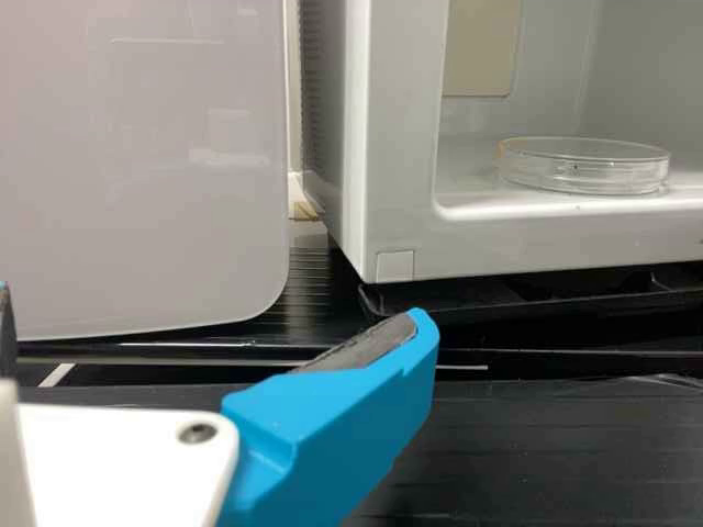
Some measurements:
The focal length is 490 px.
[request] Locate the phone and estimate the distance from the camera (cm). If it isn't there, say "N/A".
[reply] N/A
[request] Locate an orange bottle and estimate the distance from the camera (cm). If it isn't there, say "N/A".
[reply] N/A
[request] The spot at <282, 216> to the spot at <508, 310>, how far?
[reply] 12.7 cm
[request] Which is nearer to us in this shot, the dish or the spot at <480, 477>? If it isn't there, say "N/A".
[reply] The closer one is the spot at <480, 477>.
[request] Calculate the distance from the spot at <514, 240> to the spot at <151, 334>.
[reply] About 19.9 cm, straight-line.
